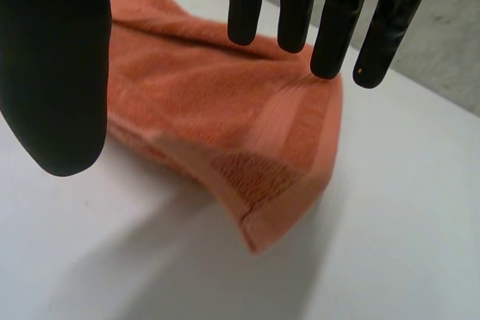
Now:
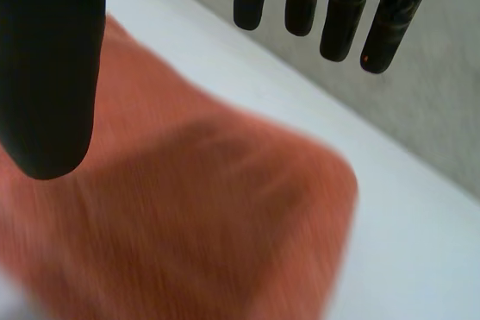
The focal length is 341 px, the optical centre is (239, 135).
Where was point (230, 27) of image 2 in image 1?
out of view
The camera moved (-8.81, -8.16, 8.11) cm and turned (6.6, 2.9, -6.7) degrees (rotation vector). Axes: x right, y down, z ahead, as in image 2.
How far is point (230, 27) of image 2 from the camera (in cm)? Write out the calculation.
Same point in image 1: out of view, so can't triangulate
Depth: about 66.1 cm
